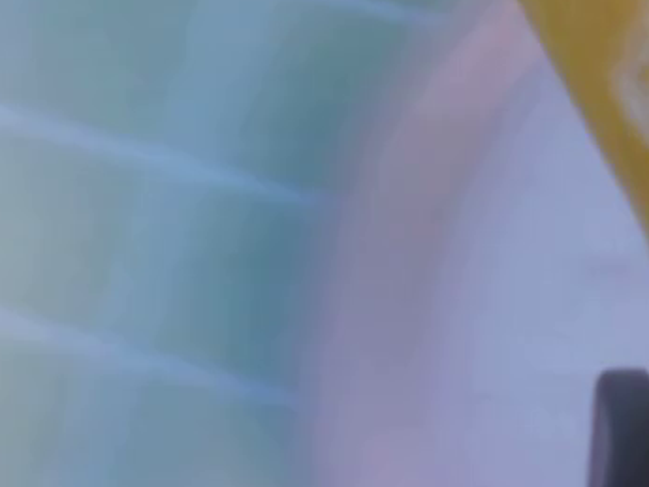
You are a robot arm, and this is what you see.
<question>Tell me how far into the scene the spot at (597, 303) sits, measured from the camera. Use cm. Answer in a sentence.</question>
<answer>The distance between the lens and the spot at (597, 303) is 23.5 cm.</answer>
<question>Please report the distance between the lens and the spot at (104, 292). Use cm. Answer in a sentence.</question>
<answer>The spot at (104, 292) appears at a camera distance of 25.7 cm.</answer>
<question>If I drew a straight line from the spot at (70, 177) to the spot at (190, 463), how long would it be? Use cm. Answer in a sentence.</question>
<answer>The actual distance between the spot at (70, 177) and the spot at (190, 463) is close to 6.8 cm.</answer>
<question>Tell me the distance from the camera to the spot at (202, 117). Use cm. Answer in a sentence.</question>
<answer>The spot at (202, 117) is at a depth of 25.4 cm.</answer>
<question>Could you estimate how far the spot at (190, 463) is from the camera? Use cm. Answer in a sentence.</question>
<answer>The camera is separated from the spot at (190, 463) by 25.6 cm.</answer>
<question>From the camera's point of view, is the spot at (70, 177) more than 10 cm away? (yes/no)</question>
<answer>Yes.</answer>
<question>how far away is the spot at (151, 224) from the camera in this shot
Use cm. Answer in a sentence.</question>
<answer>The spot at (151, 224) has a depth from the camera of 25.5 cm.</answer>
<question>Is it more than 10 cm from the camera to the spot at (205, 224)? (yes/no)</question>
<answer>Yes.</answer>
